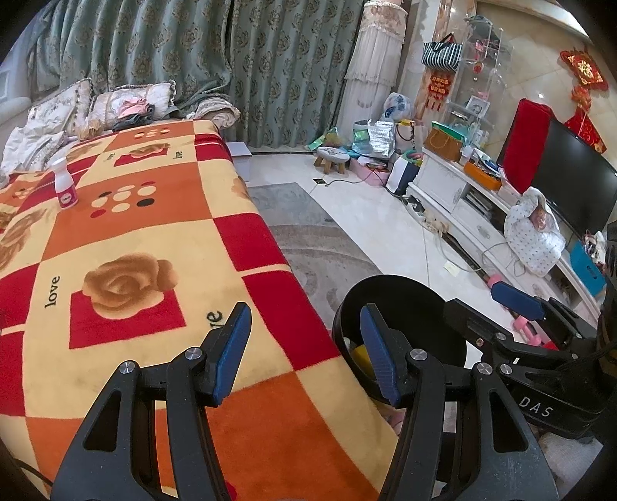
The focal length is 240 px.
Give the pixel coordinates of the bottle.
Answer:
[64, 184]

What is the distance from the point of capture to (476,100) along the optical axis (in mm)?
1178

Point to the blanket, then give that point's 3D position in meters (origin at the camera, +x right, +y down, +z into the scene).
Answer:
[127,239], at (-0.266, -0.019, 0.283)

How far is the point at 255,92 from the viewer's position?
1.677m

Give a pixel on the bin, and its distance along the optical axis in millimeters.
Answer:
(405, 293), 355 millimeters

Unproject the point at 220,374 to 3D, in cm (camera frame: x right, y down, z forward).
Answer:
(-2.9, 4.3, 7.1)

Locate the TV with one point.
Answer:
(571,177)

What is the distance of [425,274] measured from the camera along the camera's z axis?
3.692 ft

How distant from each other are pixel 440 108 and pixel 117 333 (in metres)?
2.291

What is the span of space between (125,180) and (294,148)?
201.1cm

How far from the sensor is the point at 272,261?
1.020 feet

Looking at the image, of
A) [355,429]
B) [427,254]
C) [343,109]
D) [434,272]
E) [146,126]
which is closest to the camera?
[355,429]

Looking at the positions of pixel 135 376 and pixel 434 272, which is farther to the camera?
pixel 434 272

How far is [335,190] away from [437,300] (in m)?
1.390

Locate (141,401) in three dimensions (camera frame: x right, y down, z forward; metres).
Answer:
(-0.058, 0.052, 0.056)

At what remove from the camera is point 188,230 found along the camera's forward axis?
0.323m

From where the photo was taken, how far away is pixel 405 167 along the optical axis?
1.645 m

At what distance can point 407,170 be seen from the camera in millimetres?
1652

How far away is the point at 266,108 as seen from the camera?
1.824 m

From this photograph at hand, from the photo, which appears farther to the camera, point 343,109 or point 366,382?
point 343,109

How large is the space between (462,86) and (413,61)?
62.0cm
